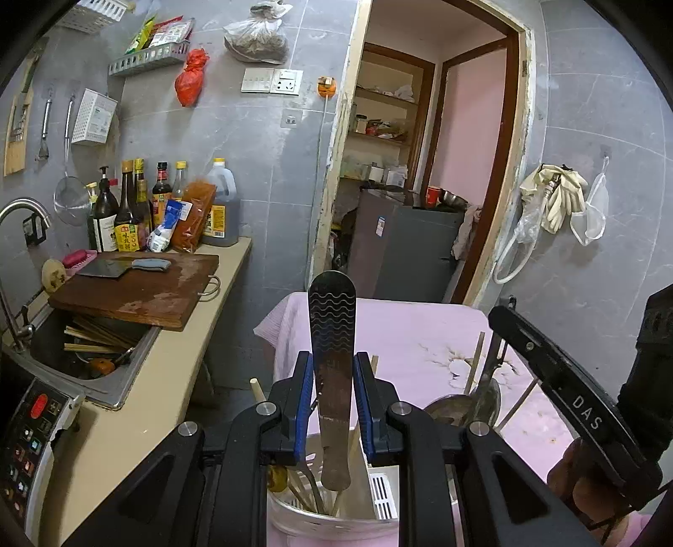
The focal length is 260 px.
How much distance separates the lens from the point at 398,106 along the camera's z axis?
1.713 metres

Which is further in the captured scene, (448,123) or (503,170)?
(448,123)

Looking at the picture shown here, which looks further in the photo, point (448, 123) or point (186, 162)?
point (448, 123)

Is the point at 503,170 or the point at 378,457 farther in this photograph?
the point at 503,170

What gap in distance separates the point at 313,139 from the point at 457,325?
63.6cm

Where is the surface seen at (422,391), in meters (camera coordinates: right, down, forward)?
(0.140, 0.151, 0.363)

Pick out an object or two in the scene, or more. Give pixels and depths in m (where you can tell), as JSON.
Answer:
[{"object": "grey fridge", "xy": [404, 248], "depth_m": 1.268}, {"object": "beige counter", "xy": [168, 370], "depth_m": 0.298}, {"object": "wooden cutting board", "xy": [139, 290], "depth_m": 0.393}, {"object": "brown-framed doorway", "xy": [509, 168], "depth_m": 0.779}, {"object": "steel sink", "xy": [105, 378]}]

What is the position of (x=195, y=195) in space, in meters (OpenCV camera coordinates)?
(-0.374, -0.268, 0.604)

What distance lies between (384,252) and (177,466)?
4.238 feet

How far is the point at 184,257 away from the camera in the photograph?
53.8 centimetres

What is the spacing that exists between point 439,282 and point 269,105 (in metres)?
1.261

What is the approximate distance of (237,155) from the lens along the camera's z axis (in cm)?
64.9

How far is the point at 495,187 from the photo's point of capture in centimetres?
86.9

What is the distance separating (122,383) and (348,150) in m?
2.116

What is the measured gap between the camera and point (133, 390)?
25.0 centimetres

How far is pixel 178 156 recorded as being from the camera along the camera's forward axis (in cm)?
61.1

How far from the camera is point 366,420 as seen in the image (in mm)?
79

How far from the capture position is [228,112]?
574 millimetres
